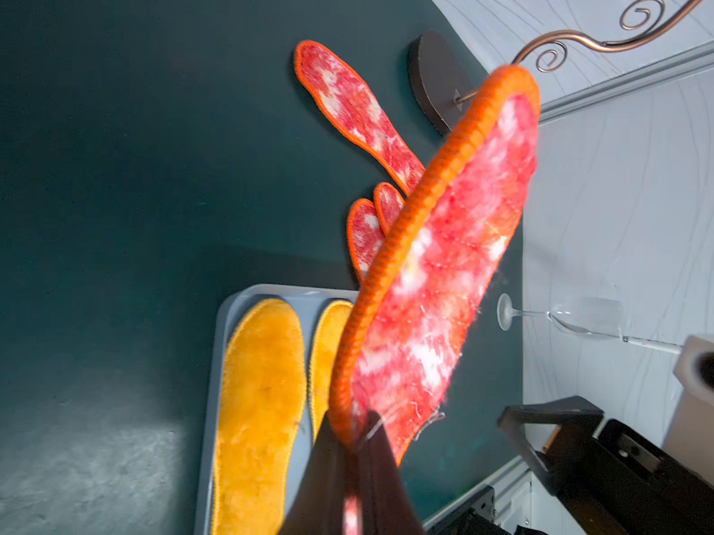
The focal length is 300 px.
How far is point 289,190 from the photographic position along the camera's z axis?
28.3cm

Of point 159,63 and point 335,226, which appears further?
point 335,226

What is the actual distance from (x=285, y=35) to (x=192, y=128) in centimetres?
13.7

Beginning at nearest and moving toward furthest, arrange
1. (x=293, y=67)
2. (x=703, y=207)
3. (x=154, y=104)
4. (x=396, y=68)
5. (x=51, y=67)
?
(x=51, y=67) → (x=154, y=104) → (x=293, y=67) → (x=396, y=68) → (x=703, y=207)

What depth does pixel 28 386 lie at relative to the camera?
16.7 centimetres

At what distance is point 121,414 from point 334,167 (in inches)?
10.29

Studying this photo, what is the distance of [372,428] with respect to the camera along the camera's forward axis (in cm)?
8.4

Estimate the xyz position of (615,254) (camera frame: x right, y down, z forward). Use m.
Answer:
(0.521, -0.026, 0.612)

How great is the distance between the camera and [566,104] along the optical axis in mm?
686

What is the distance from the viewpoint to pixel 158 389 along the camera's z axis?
8.18 inches

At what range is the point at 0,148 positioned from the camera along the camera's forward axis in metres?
0.160

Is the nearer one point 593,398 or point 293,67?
point 293,67

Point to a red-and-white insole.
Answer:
(439, 277)

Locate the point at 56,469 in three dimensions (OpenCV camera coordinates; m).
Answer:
(-0.174, 0.109, 0.174)

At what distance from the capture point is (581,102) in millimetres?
668

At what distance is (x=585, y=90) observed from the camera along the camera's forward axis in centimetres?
65.8

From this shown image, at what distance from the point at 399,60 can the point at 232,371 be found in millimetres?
410

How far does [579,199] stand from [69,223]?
2.723 feet
